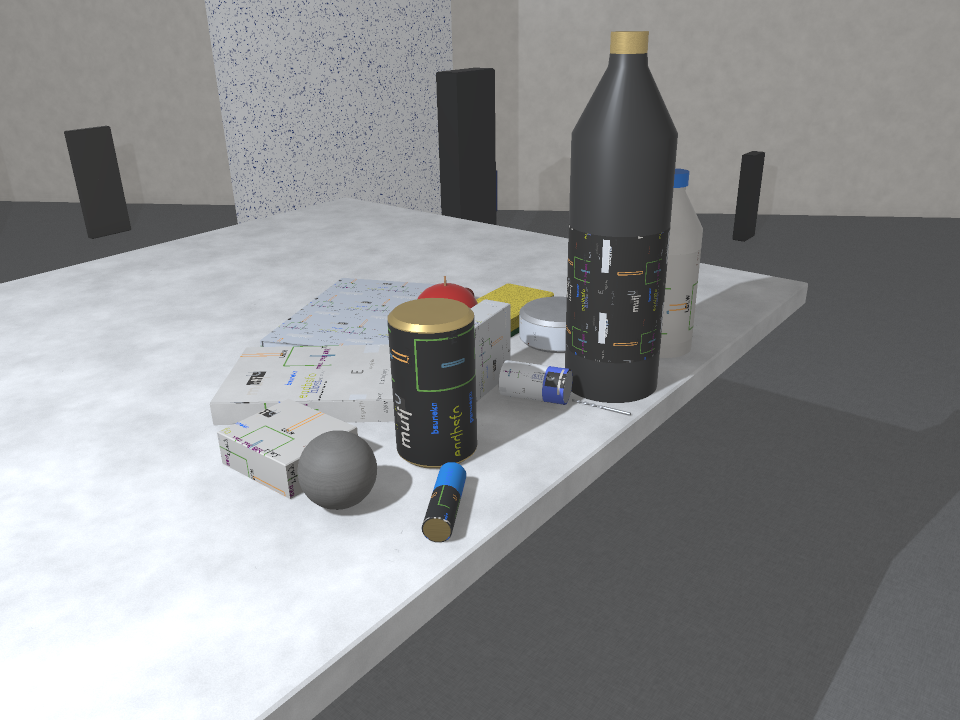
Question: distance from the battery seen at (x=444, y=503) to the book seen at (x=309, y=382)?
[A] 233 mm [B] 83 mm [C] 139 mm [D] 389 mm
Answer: [A] 233 mm

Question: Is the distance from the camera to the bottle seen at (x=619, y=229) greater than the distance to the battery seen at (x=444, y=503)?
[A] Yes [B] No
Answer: [A] Yes

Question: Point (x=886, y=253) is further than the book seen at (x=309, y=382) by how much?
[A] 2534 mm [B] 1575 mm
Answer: [A] 2534 mm

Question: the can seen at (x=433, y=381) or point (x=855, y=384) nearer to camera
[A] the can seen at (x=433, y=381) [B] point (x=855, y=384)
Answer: [A] the can seen at (x=433, y=381)

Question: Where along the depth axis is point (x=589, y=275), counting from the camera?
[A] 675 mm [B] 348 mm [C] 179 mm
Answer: [A] 675 mm

